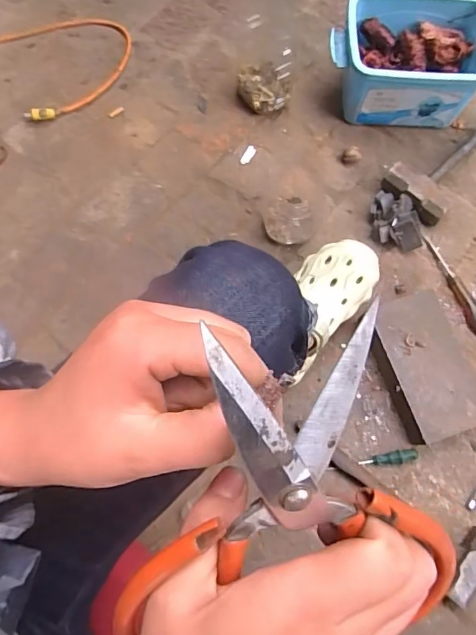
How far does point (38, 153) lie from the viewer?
0.91 m

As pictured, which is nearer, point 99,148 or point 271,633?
point 271,633

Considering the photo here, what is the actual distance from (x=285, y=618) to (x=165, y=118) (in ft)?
3.05

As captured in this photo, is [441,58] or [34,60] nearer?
[441,58]

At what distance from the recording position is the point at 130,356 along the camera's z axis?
0.625ft

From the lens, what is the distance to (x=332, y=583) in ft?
0.61

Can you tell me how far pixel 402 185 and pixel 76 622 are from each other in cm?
76.9

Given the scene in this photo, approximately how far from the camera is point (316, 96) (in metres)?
0.95

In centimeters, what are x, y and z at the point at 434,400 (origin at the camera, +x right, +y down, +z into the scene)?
(29.0, 12.1, 71.6)

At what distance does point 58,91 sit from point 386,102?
0.65 meters

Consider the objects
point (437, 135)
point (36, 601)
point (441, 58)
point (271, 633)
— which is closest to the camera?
point (271, 633)

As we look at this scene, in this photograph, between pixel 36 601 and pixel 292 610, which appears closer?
pixel 292 610

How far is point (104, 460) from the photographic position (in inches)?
7.76

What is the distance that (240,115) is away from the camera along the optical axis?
36.74 inches

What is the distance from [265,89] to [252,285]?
0.69 metres

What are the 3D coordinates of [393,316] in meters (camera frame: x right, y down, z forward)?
(0.241, -0.004, 0.747)

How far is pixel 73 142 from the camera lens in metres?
0.92

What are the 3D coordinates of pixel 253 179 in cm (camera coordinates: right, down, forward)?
(2.9, -26.1, 89.0)

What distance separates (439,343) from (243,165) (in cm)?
47.4

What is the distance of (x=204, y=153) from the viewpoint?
0.92 meters

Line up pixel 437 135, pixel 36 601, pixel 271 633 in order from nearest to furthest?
pixel 271 633 < pixel 36 601 < pixel 437 135

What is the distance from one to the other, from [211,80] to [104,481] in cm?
93.3

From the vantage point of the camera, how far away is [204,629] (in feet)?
0.61
